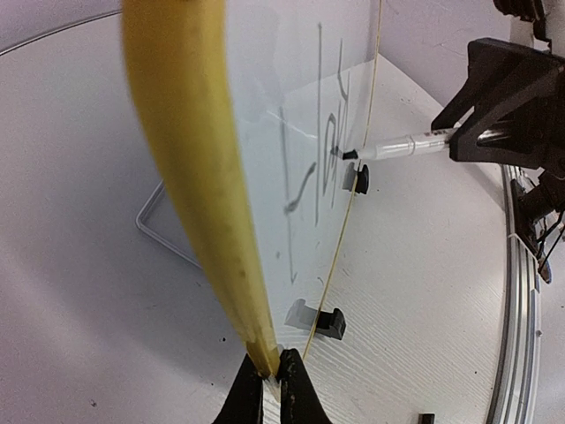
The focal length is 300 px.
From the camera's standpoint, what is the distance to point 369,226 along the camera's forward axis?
0.294m

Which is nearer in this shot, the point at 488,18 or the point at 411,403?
the point at 411,403

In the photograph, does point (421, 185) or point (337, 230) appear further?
point (421, 185)

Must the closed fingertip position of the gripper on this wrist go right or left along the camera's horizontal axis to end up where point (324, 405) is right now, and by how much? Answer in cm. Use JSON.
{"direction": "right", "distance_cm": 3.6}

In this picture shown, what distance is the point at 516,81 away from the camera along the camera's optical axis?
108 millimetres

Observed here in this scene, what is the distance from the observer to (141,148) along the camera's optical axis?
0.243 metres

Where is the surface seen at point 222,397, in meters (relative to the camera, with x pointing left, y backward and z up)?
(0.034, -0.167, -0.124)

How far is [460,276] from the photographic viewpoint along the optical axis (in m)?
0.312

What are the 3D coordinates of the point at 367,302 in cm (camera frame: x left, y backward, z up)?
(-8.1, -24.6, -8.4)

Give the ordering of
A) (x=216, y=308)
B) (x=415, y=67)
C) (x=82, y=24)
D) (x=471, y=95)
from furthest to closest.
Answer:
(x=415, y=67), (x=82, y=24), (x=216, y=308), (x=471, y=95)

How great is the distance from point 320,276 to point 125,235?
0.519 feet

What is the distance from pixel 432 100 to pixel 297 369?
0.679 meters

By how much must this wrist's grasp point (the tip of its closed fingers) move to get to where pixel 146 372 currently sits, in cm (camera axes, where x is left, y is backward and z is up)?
(8.1, -6.5, -5.2)

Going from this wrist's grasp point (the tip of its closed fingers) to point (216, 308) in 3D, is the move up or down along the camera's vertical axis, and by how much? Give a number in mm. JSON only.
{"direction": "down", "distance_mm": 19}

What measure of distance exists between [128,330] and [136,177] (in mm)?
122

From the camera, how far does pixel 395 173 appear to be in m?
0.364

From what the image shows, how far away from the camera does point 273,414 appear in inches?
6.80

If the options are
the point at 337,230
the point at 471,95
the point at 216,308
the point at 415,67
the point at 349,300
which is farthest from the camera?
the point at 415,67

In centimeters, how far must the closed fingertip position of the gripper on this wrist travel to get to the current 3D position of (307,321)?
12.9

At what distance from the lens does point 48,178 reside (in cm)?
19.5

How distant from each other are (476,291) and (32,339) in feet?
1.456

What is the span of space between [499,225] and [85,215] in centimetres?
57.8

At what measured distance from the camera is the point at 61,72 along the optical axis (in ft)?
0.828

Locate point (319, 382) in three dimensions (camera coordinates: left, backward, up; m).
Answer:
(-0.032, -0.193, -0.128)

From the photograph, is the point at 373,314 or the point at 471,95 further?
the point at 373,314

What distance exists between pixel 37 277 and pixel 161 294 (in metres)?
0.092

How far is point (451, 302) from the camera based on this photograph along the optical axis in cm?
28.3
